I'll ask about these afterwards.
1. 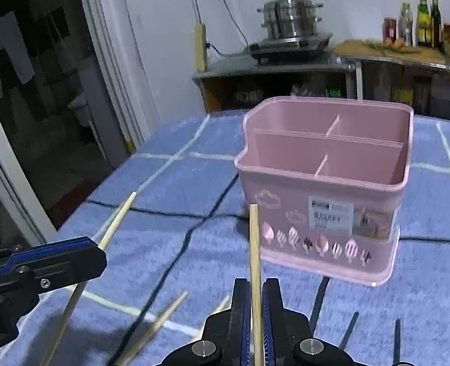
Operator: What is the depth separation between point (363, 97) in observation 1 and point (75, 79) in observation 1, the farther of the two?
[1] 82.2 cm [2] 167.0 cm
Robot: [2]
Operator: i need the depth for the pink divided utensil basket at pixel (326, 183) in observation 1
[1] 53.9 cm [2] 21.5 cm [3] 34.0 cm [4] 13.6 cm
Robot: [2]
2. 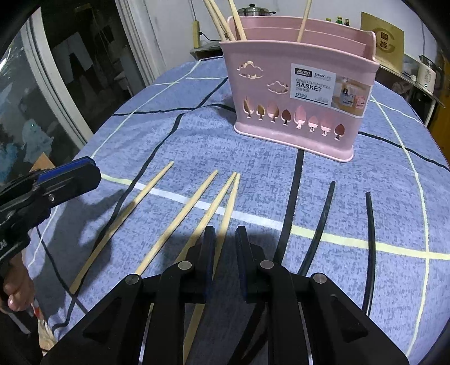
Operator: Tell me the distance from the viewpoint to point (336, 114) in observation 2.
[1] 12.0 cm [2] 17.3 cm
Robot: [1]
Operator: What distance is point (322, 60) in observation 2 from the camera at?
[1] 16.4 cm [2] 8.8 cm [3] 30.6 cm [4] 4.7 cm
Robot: [2]
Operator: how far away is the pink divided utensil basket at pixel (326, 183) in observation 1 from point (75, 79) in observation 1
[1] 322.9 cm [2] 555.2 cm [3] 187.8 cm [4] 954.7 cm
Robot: [1]
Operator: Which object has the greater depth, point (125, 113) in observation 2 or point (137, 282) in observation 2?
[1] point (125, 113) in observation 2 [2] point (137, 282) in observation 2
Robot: [1]
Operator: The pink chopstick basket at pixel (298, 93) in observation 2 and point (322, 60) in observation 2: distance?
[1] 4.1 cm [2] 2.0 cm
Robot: [1]
